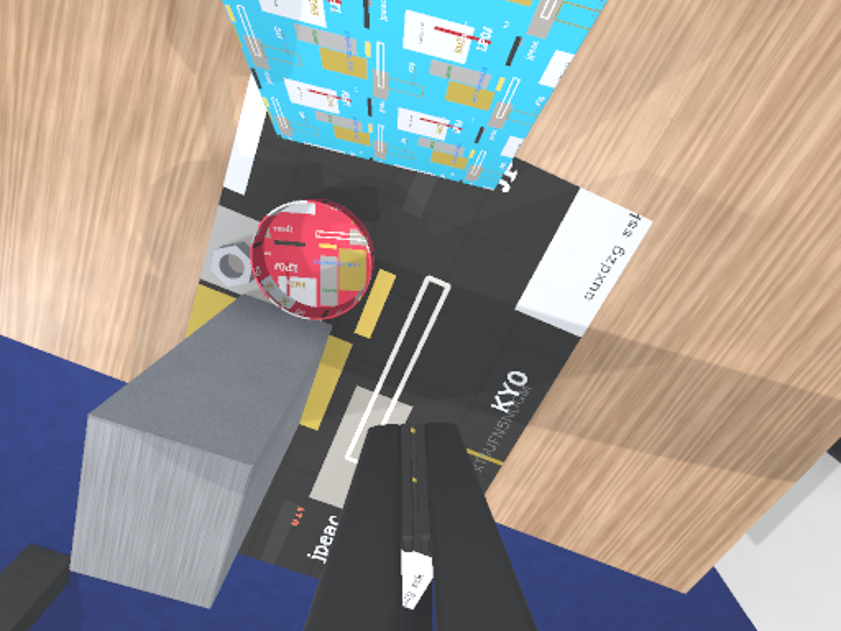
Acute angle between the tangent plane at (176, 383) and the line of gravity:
0°
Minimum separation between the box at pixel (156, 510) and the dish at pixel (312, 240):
0.8 cm
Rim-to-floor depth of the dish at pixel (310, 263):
1.8 cm
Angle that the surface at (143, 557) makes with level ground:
0°
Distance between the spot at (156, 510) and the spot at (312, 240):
17.2 cm
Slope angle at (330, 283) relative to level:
0°
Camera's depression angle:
69°
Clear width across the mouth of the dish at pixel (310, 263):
7.4 cm
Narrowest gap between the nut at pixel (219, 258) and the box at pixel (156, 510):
0.9 cm
